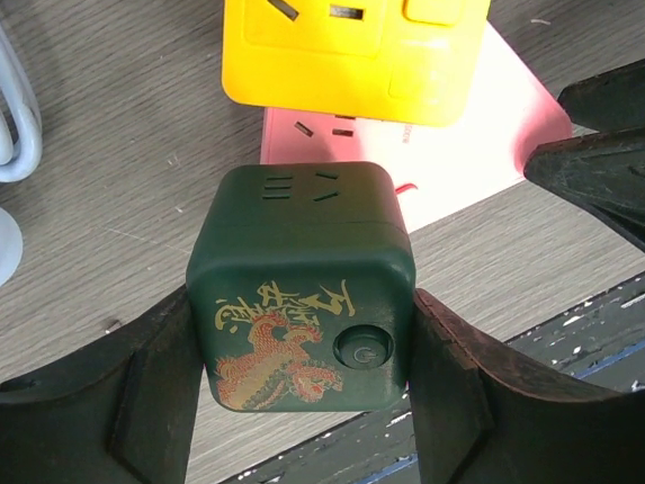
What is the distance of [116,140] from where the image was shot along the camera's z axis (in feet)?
0.64

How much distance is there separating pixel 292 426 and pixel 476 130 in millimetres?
207

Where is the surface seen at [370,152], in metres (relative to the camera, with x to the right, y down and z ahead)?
(0.018, -0.033, 0.182)

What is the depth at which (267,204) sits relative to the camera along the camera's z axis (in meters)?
0.13

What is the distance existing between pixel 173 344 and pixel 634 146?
0.471 ft

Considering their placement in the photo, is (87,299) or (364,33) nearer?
(364,33)

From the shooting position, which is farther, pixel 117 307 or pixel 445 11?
pixel 117 307

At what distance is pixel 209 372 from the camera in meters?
0.13

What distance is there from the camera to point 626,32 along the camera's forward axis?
0.734ft

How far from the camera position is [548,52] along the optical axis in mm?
219

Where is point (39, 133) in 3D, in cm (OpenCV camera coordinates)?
(-9.9, -3.8, 16.7)

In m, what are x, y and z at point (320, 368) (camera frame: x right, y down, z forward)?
(-0.001, 0.033, 0.128)

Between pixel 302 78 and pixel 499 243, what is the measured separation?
18.8 centimetres

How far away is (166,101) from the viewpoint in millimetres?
191

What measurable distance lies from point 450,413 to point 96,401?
64mm

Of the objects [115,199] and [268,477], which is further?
[268,477]

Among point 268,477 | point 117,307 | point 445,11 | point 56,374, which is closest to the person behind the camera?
point 56,374

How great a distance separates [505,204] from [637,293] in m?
0.13

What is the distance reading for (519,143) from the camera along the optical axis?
0.602 feet

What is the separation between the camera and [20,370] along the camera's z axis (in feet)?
0.77

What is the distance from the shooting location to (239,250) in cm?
11.5

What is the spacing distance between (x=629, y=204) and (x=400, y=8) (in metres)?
0.11

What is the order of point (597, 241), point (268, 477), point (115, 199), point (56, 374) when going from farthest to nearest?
point (268, 477), point (597, 241), point (115, 199), point (56, 374)
